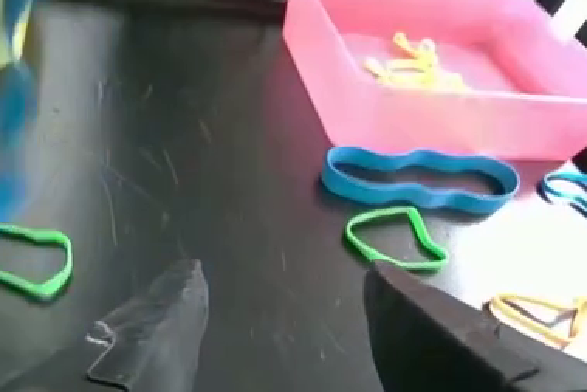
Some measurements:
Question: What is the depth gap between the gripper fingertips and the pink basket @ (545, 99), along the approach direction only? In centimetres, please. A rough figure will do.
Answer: 27

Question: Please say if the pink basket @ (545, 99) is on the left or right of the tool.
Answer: right

